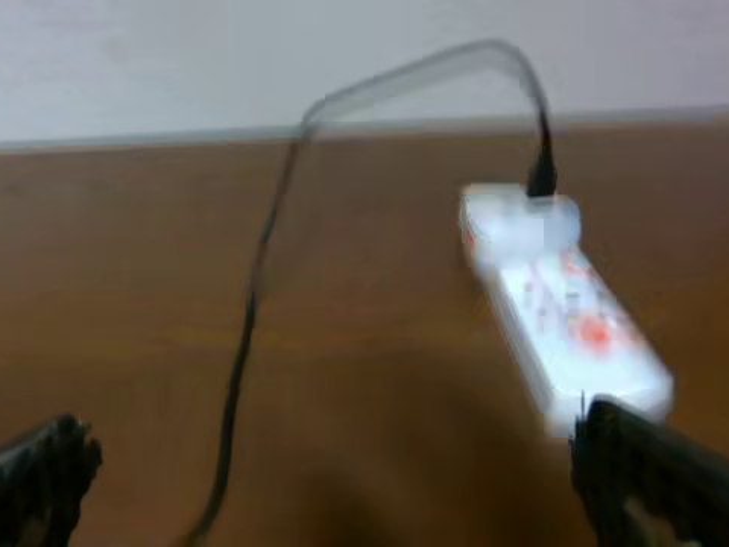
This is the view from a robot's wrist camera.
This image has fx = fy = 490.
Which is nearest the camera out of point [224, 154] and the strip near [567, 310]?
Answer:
the strip near [567, 310]
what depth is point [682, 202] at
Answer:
~44.1 centimeters
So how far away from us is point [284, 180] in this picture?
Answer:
~47.7 centimeters
